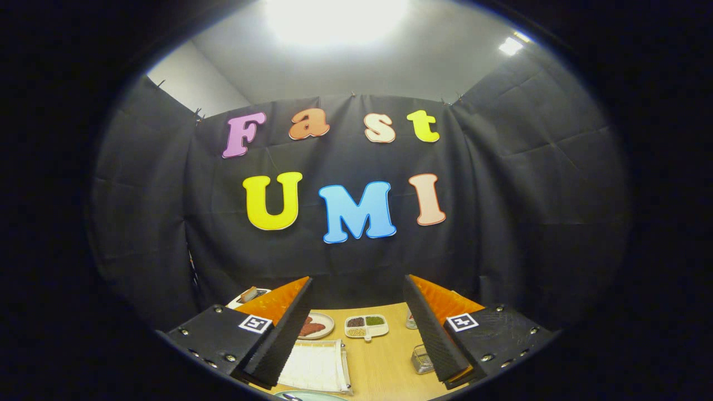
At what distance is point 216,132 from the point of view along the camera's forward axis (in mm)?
767

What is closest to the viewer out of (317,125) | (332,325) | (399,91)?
(332,325)

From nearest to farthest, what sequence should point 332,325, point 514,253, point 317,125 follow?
point 332,325 → point 514,253 → point 317,125

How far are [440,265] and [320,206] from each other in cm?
72.3

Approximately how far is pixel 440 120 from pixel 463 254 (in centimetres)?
101.2

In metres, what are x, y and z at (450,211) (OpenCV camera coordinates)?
(0.497, 0.026, 0.930)

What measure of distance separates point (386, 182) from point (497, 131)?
0.760 meters

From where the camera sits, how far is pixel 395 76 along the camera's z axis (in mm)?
1316

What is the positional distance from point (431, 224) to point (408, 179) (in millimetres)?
302

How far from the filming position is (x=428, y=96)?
124.6cm

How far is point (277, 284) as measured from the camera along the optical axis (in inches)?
29.47

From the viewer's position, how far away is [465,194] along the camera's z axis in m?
0.946

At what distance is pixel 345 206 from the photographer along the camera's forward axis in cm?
87.7

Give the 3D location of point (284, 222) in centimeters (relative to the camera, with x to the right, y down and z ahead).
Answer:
(-36.0, 7.8, 79.8)

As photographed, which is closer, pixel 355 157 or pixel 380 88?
pixel 355 157

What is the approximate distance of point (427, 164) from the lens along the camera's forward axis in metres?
0.979

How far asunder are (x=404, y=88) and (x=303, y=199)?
1673 mm

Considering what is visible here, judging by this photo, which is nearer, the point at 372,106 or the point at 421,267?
the point at 421,267

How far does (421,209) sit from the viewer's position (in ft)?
3.046

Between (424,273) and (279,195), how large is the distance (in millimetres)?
873

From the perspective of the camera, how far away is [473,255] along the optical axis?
0.894 metres

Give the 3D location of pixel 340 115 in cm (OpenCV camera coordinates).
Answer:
(-12.3, -63.0, 94.6)
